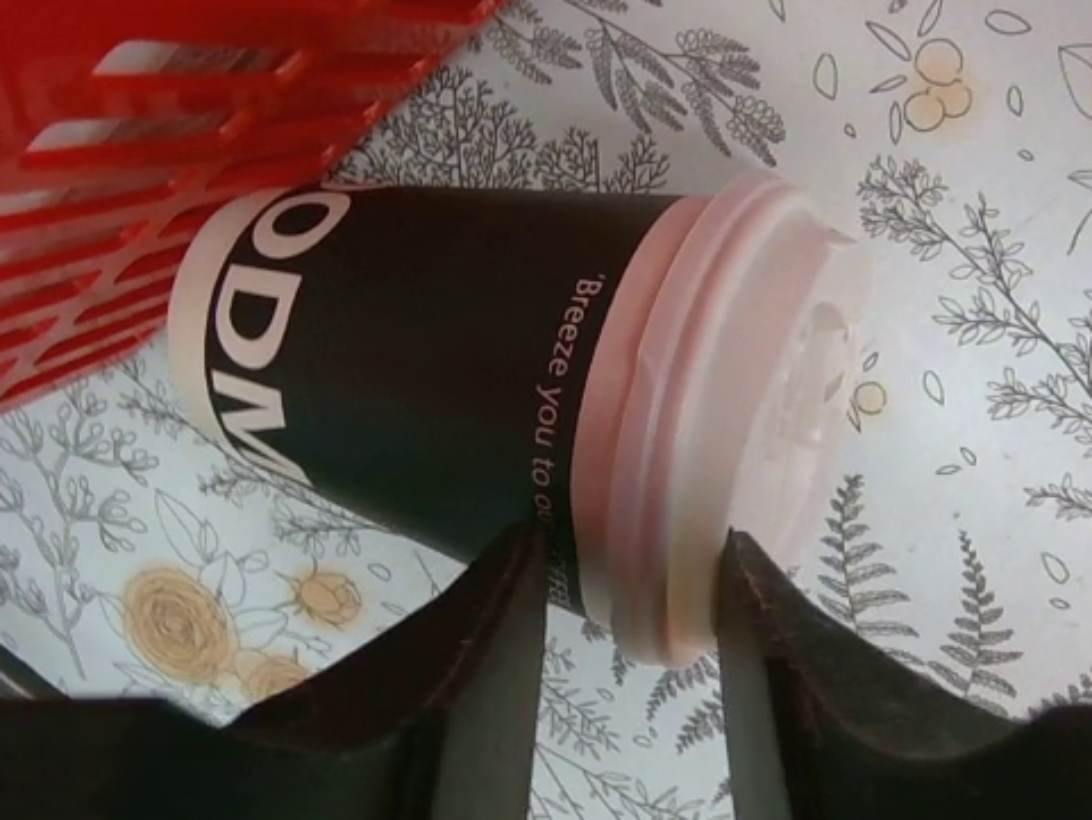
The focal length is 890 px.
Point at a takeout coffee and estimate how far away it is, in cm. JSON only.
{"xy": [620, 366], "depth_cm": 13.0}
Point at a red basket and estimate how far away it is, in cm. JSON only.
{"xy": [150, 57], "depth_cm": 11.1}
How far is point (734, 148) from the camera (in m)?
0.196
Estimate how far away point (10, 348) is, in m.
0.161
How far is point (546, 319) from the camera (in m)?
0.138
